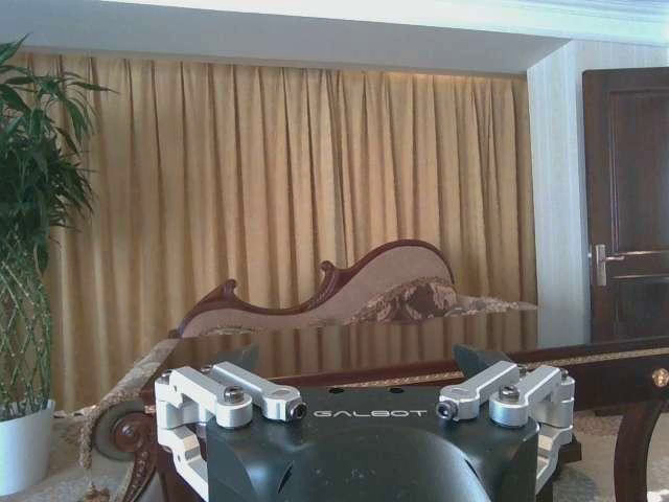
Input: Give the depth of the surface at x=18, y=40 relative to the camera.
Output: The depth of the surface at x=18, y=40 is 7.5 ft.
Input: The surface at x=607, y=76 is it farther from camera than the surface at x=387, y=134? (yes/no)
Output: No.
Input: What's the distance to the surface at x=408, y=31 from the camera position?
Output: The surface at x=408, y=31 is at a depth of 7.6 ft.
Input: depth of the surface at x=530, y=292 relative to the surface at x=631, y=134, how much more
Output: The camera's distance to the surface at x=530, y=292 is greater than its distance to the surface at x=631, y=134 by 3.2 ft.
Input: So how far away from us is the surface at x=476, y=50 in this picture?
Output: The estimated depth of the surface at x=476, y=50 from the camera is 8.5 ft.
